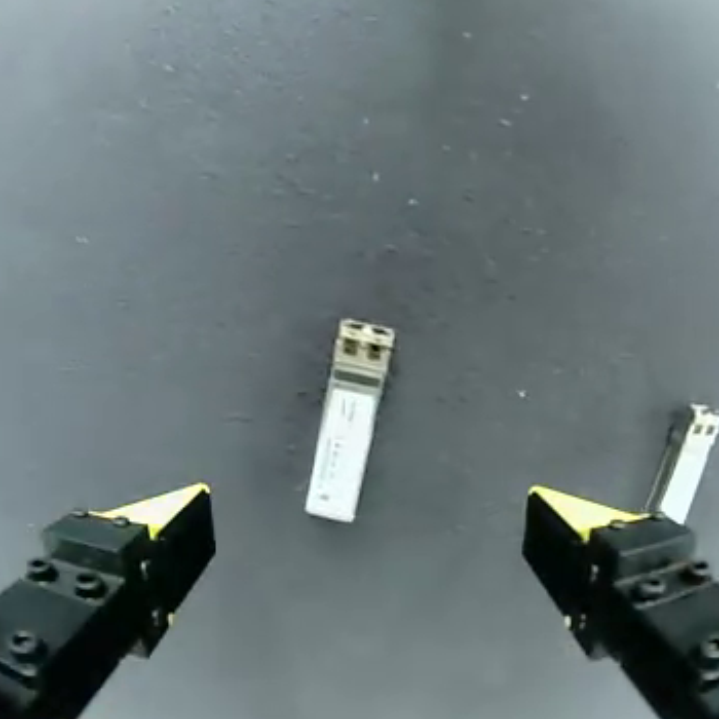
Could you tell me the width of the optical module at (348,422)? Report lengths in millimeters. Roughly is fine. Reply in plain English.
Maybe 14 millimetres.

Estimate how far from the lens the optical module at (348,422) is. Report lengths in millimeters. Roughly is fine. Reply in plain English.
Its depth is about 114 millimetres.

